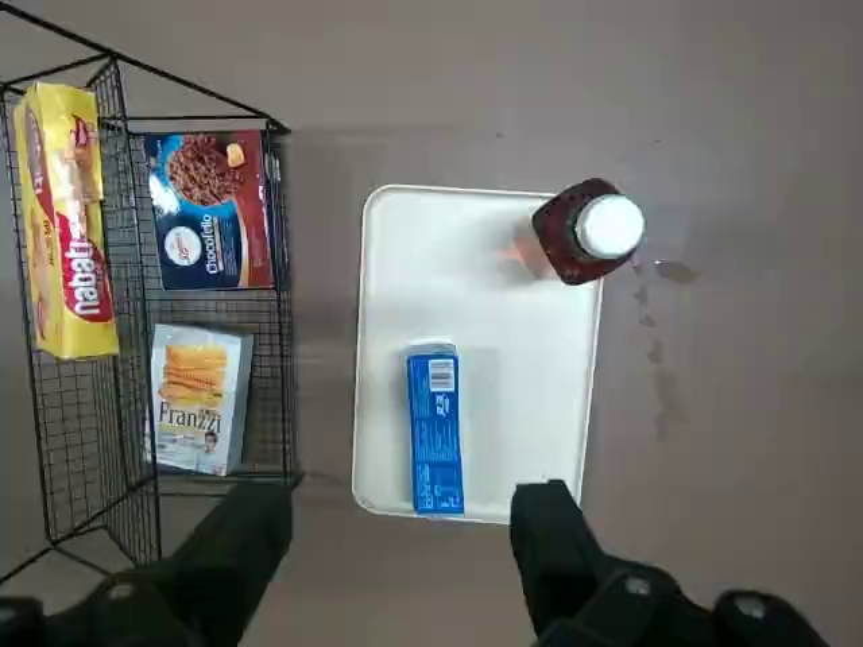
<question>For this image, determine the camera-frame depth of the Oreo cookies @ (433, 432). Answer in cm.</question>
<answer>I'd say 54.7 cm.</answer>
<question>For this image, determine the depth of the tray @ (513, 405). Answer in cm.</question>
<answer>I'd say 59.6 cm.</answer>
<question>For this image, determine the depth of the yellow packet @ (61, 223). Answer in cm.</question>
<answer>I'd say 37.0 cm.</answer>
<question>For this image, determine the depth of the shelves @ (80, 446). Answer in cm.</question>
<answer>I'd say 62.5 cm.</answer>
